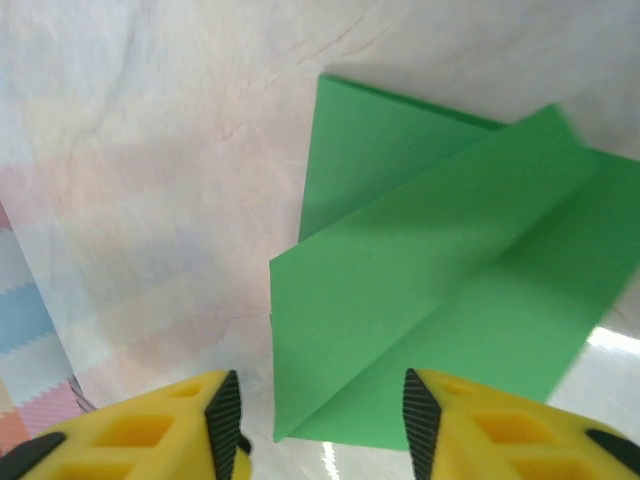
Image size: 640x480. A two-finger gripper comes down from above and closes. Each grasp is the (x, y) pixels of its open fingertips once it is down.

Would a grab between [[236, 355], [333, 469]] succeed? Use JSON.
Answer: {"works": false, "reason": "off_balance"}

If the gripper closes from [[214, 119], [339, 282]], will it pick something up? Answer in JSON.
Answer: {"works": false, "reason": "finger_hits_object"}

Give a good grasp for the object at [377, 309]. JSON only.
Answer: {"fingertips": [[277, 229], [408, 375]]}

